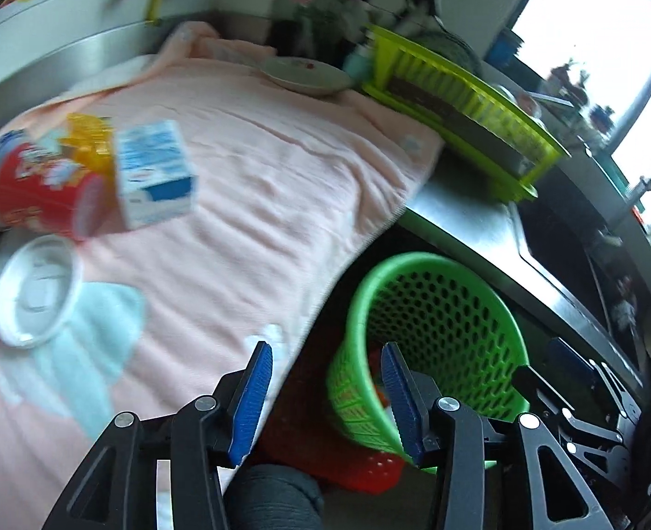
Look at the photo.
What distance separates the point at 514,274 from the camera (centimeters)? Close to 35.6 centimeters.
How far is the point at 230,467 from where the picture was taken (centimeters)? The depth is 6.0 centimeters.
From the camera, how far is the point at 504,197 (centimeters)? Looks like 48.5 centimeters.
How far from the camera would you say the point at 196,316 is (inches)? The point at 196,316 sits about 7.0 inches away.
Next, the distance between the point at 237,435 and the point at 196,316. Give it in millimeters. Roughly 129 millimeters in a straight line.
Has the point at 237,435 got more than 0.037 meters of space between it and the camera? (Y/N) Y
